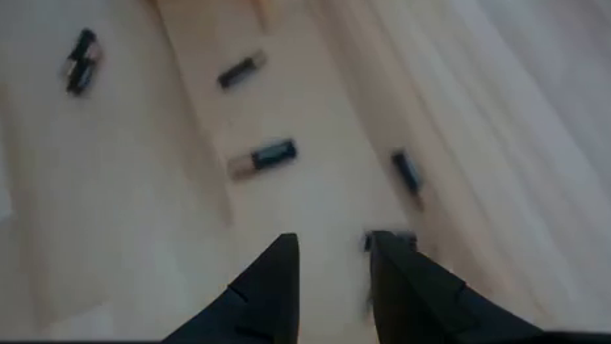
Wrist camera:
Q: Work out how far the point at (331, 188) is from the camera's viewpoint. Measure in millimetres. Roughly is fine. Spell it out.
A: Two hundred ninety-eight millimetres
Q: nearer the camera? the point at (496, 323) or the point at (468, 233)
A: The point at (496, 323)
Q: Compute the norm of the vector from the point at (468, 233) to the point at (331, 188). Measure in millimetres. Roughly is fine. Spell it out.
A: Ninety-seven millimetres
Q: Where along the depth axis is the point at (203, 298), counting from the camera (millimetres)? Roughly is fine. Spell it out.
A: Two hundred sixty-six millimetres
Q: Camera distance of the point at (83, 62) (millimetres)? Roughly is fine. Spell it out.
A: Three hundred twelve millimetres
